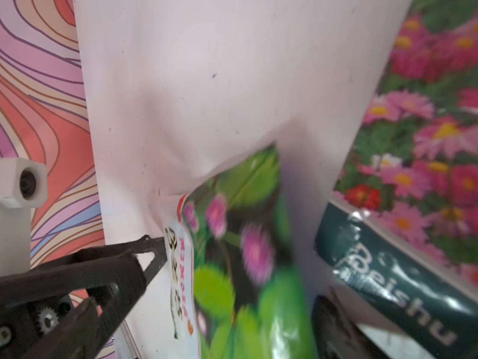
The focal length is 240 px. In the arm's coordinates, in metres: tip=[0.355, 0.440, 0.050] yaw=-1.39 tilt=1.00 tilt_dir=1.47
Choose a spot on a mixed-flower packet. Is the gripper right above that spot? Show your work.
Mixed-flower packet: pixel (456, 172)
Spot straight below the gripper: (237, 296)
Gap right in the image ≈ 0.053 m
Gap up in the image ≈ 0.057 m
Image right, in the arm's axes = (cos(yaw), sin(yaw)) = (cos(-1.39), sin(-1.39)) = (0.180, -0.984)
Image up, in the arm's axes = (-sin(yaw), cos(yaw)) = (0.984, 0.180)
Move = gap right × image right + gap up × image up = 0.053 × (0.180, -0.984) + 0.057 × (0.984, 0.180) = (0.066, -0.042) m
Target = tip + move = (0.355, 0.440) + (0.066, -0.042) = (0.421, 0.398) m
Length of the move = √(0.066² + (-0.042)²) = 0.078 m
Lined up (within 0.02 m)? 0.078 ≥ 0.02, so no
